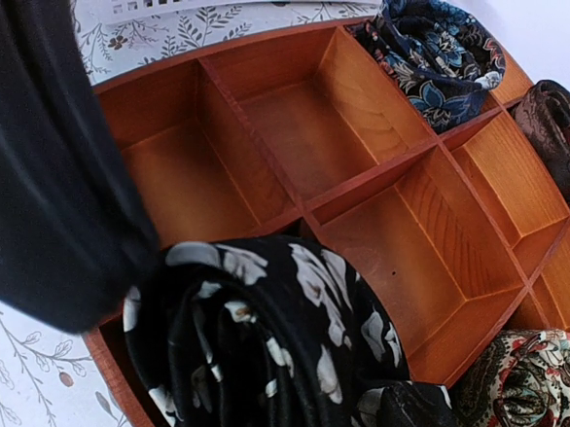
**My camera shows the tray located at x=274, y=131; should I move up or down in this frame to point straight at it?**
Nudge it up.

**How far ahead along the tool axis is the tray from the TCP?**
The tray: 125 millimetres.

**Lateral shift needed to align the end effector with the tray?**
About 12 millimetres left, I think.

